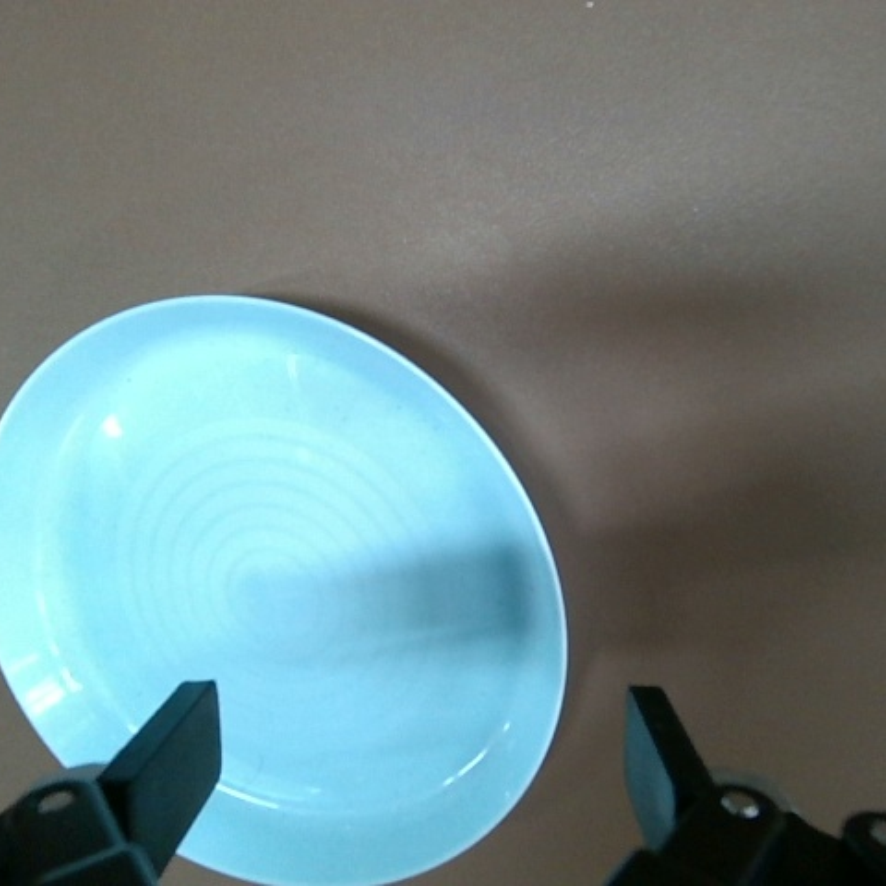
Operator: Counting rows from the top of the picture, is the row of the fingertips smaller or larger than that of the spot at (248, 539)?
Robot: The row number is larger for the fingertips.
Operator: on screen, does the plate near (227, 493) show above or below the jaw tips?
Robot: The plate near (227, 493) appears above the jaw tips in the photo.
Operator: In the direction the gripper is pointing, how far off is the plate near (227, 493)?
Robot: 5.0 centimeters in the pointing direction.
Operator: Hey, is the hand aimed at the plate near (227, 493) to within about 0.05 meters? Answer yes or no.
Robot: no
